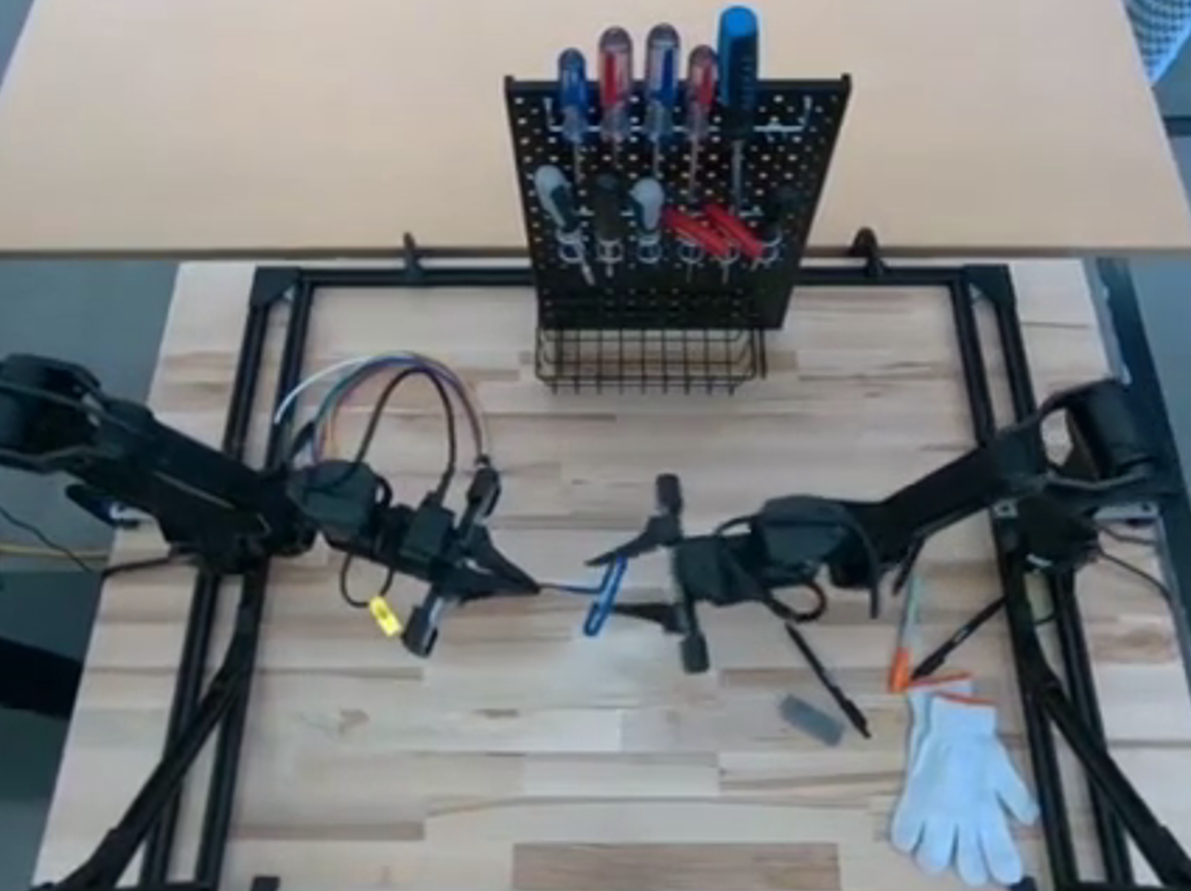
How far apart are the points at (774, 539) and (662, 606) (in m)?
0.128
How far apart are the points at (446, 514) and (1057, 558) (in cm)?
61.6
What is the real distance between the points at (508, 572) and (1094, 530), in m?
0.573
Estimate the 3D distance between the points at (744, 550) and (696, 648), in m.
0.098
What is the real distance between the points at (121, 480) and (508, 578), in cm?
35.6
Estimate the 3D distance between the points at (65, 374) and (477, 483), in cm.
35.3
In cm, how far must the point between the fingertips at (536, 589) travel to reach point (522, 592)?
1.3
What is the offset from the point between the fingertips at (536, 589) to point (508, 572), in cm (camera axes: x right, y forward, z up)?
-2.6, -0.4, 1.6
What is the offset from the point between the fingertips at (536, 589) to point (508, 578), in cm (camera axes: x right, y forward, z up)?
-2.8, 1.2, 0.8
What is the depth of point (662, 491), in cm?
82.6
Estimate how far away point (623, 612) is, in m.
0.817
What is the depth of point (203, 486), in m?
0.763
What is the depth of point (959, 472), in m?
0.729
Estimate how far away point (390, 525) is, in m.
0.832
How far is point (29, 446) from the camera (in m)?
0.694
